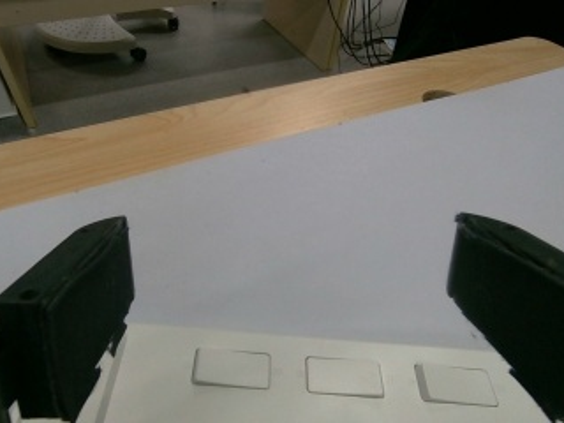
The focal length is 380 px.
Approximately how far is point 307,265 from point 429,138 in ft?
0.541

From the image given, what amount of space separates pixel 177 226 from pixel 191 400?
0.360 feet

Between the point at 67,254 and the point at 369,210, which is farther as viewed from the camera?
the point at 369,210

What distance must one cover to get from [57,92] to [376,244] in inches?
58.03

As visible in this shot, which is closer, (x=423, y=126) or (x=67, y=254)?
(x=67, y=254)

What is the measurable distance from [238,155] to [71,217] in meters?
0.117

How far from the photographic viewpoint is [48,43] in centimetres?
143.2

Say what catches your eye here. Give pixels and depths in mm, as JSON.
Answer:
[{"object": "power strip", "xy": [333, 378], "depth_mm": 151}]

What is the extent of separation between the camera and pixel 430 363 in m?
0.160

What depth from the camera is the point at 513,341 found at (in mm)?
81

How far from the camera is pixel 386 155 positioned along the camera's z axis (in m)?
0.291

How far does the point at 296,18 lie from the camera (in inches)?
66.73

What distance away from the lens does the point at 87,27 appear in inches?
57.23

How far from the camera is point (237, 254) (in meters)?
0.216

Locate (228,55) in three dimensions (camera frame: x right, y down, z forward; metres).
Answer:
(-0.234, -0.674, 1.636)

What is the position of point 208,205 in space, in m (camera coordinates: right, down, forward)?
(-0.046, -0.004, 0.238)

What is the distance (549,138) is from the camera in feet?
1.085

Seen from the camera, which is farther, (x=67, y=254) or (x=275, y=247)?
(x=275, y=247)
